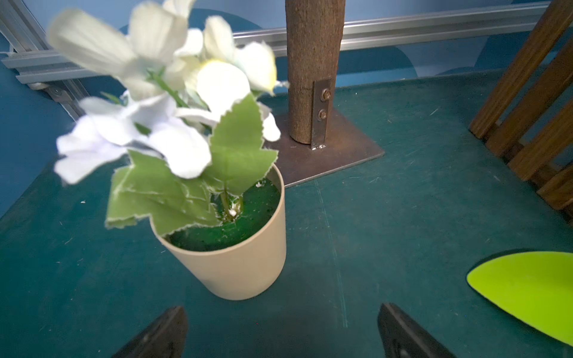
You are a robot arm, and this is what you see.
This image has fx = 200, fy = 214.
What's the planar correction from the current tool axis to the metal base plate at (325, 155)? right by 51 millimeters; up by 11 millimeters
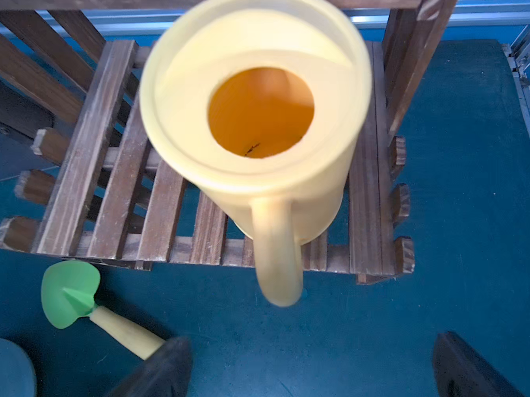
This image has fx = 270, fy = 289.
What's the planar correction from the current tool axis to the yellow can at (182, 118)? left by 45 millimeters; up by 71 millimeters
